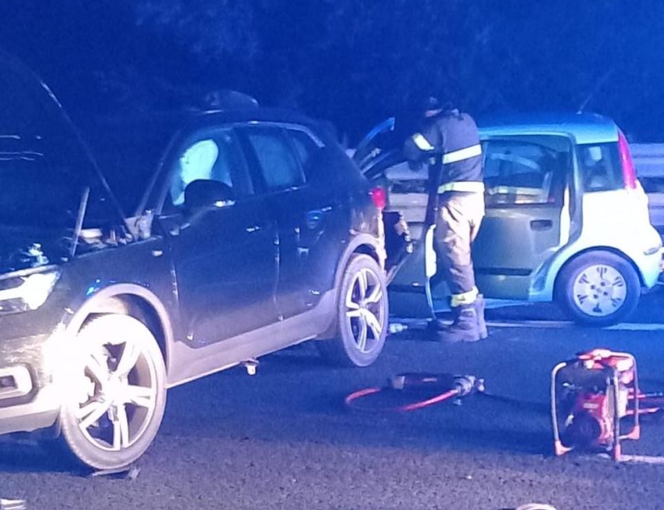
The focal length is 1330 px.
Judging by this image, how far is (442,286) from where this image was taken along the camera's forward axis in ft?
32.0

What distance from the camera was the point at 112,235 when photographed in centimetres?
652

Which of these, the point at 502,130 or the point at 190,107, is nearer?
the point at 190,107

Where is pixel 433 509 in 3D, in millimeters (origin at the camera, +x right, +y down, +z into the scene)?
(442, 1108, 5803)

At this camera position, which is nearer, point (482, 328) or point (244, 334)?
point (244, 334)

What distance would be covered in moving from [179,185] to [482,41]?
1020 centimetres

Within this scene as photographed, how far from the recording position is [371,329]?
351 inches

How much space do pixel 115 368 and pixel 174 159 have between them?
1.23 meters

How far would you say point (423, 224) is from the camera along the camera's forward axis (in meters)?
9.57

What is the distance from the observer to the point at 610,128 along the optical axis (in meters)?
9.87

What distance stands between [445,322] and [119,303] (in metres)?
3.57

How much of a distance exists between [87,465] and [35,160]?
181cm

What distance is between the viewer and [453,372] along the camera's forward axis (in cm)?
841

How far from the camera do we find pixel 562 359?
28.4 feet

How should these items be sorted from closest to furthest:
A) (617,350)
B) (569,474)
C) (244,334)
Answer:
(569,474) < (244,334) < (617,350)

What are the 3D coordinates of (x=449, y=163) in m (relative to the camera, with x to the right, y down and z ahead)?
(0.83, -0.64, 9.31)

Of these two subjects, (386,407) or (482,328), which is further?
(482,328)

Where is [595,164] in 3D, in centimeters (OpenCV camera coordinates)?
(193, -66, 977)

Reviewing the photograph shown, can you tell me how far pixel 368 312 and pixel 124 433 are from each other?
270cm

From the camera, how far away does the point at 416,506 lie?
585 centimetres

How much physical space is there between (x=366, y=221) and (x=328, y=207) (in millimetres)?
574

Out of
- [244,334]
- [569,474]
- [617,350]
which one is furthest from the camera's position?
[617,350]

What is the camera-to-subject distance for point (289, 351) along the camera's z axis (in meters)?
9.27
